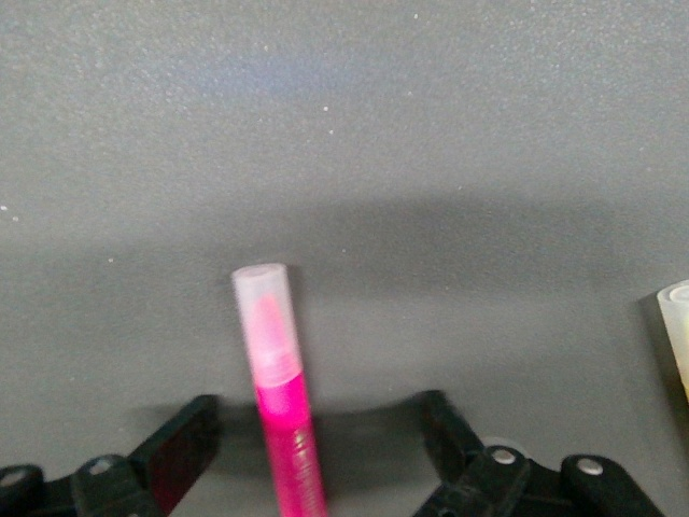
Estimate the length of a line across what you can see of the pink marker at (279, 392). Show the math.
Actual size ≈ 1.6 cm
Edges: (256, 397), (306, 388)
Size in the image = √((306 - 256)² + (397 - 388)²) = 51 px
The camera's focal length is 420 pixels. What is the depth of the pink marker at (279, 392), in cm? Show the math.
Distance = focal length × actual size / size in the image = 420 × 1.6 / 51 = 13.2 cm
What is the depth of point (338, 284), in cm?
13.3
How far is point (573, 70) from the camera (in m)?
0.117
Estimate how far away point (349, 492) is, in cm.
15.4
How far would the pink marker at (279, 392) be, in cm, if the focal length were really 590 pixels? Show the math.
Distance = focal length × actual size / size in the image = 590 × 1.6 / 51 = 18.5 cm
